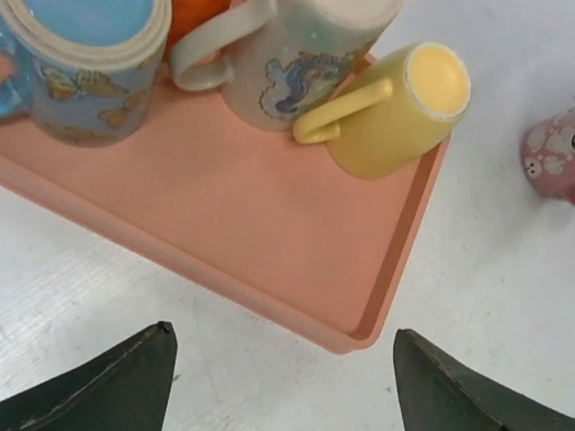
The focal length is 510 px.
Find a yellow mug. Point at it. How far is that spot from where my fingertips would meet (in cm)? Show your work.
Where the fingertips would meet: at (281, 338), depth ≈ 14.9 cm
Yellow mug: at (397, 96), depth ≈ 32.9 cm
Ahead = object depth − fingertip depth = 32.9 − 14.9 = 18.0 cm
Right of the fingertips ≈ 7.0 cm
Down from the fingertips ≈ -13.8 cm
Distance = √(ahead² + right² + down²) = √(18.0² + 7.0² + (-13.8)²) = 23.7 cm
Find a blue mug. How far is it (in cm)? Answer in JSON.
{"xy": [72, 45], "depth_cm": 23.9}
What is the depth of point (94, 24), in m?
0.243
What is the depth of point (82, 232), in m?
0.354
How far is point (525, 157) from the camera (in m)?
0.509
